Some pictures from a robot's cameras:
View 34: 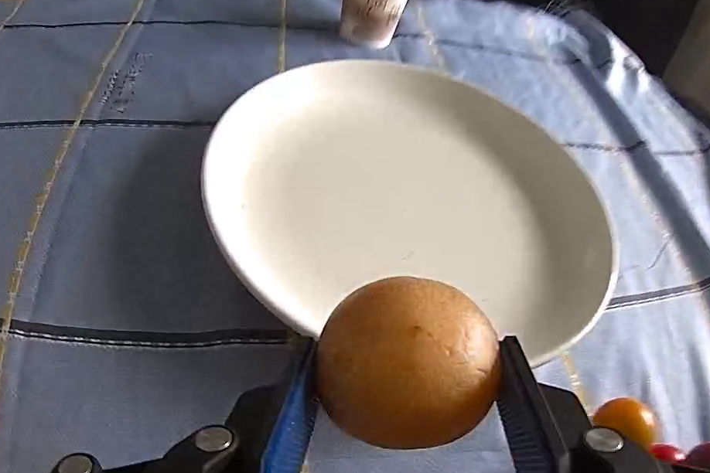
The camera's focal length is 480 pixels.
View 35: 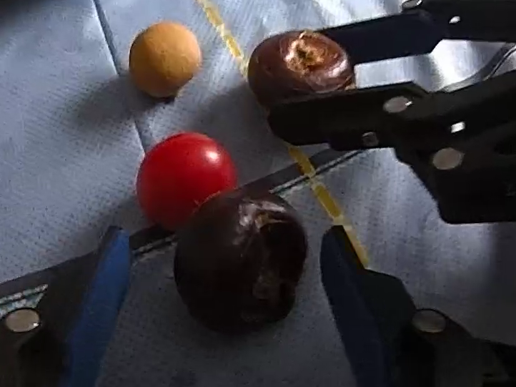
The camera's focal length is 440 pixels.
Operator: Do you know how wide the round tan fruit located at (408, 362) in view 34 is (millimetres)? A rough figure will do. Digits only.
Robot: 43
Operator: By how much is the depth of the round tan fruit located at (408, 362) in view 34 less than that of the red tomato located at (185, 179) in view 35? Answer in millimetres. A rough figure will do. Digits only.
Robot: 24
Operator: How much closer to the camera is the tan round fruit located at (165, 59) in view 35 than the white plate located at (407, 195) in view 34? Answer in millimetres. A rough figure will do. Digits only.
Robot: 152
